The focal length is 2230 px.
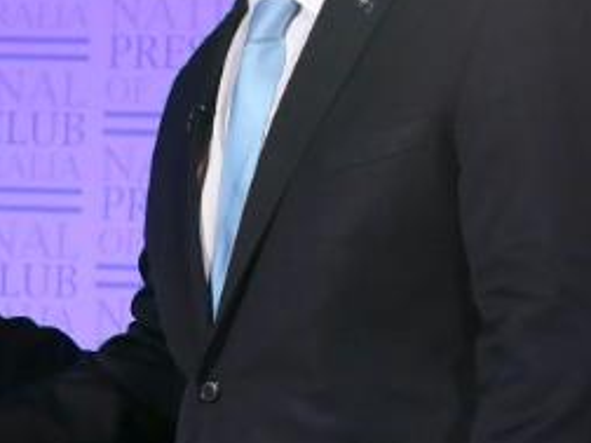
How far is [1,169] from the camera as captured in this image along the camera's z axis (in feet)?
12.5

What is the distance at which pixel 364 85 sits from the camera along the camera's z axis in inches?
92.7

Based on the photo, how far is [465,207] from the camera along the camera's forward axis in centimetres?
226

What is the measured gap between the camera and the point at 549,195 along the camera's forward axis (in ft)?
7.20

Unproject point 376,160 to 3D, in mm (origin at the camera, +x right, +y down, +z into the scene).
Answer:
(82, -63, 2307)

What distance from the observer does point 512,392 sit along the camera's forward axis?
2201 mm

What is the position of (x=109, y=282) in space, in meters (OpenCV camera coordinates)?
(-0.32, 0.10, 3.80)

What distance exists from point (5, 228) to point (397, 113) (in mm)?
1623

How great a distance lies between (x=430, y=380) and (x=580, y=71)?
35 centimetres

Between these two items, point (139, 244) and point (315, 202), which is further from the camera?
point (139, 244)

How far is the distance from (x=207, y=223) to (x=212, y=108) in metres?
0.16

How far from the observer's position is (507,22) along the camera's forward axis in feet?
7.47

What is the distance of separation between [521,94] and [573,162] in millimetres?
85

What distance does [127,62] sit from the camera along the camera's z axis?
3811 millimetres

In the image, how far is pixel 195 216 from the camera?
2535mm

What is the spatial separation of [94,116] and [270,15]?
51.3 inches

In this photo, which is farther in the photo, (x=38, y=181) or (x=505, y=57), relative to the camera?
(x=38, y=181)

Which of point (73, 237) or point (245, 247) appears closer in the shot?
point (245, 247)

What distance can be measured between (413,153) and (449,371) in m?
0.23

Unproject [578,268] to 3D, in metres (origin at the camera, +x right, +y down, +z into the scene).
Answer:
(0.27, 0.04, 2.19)

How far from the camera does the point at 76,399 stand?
118 inches
